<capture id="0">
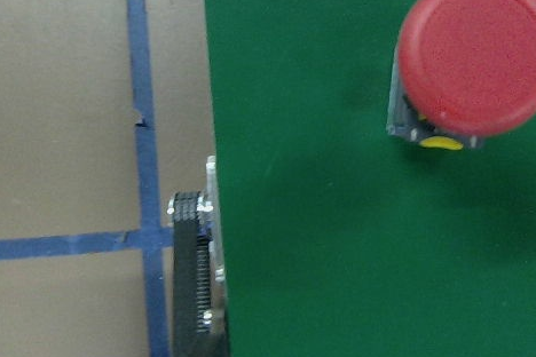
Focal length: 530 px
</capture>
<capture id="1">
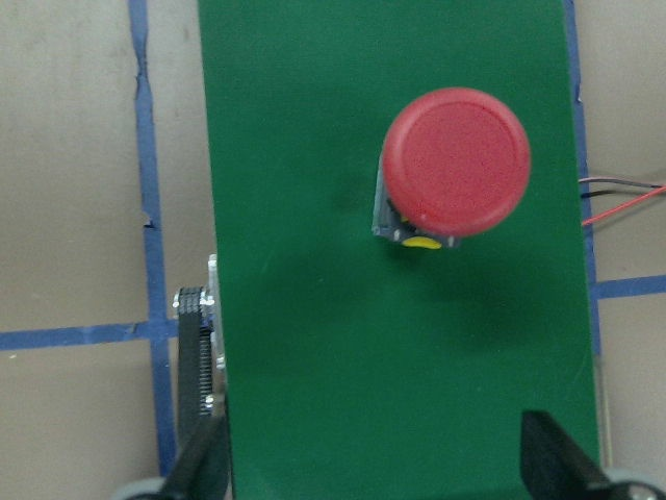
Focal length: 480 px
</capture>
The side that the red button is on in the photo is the right.
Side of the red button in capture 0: right.
